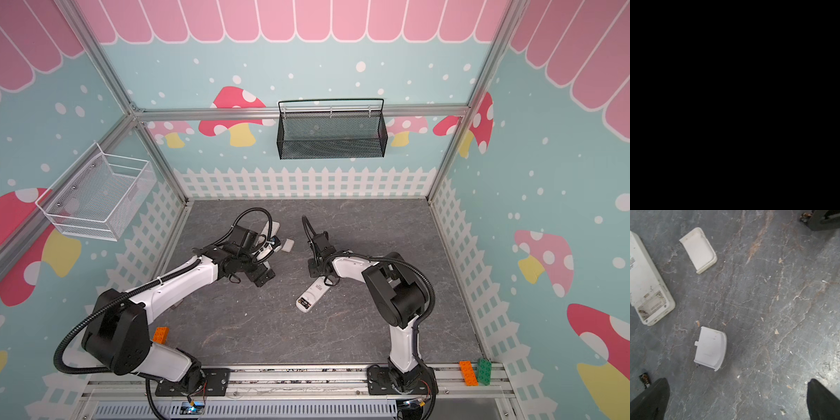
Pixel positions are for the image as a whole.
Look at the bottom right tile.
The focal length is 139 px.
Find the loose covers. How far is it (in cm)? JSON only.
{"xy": [711, 347], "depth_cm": 19.5}
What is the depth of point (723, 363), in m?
0.20
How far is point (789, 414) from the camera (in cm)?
17.5
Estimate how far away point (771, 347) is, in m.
0.18
